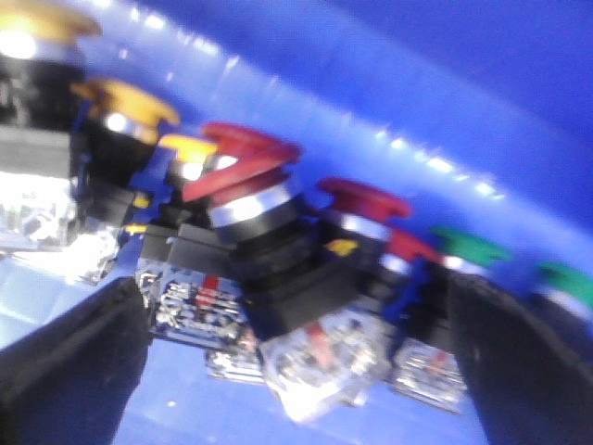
the spot at pixel (545, 227) camera distance (millimetres):
244
sensor-to-spot at pixel (84, 259) distance (millimetres):
174
the spot at pixel (455, 379) camera range (millimetres):
200
shallower of the spot at pixel (56, 250) and the spot at pixel (475, 259):
spot at pixel (56, 250)
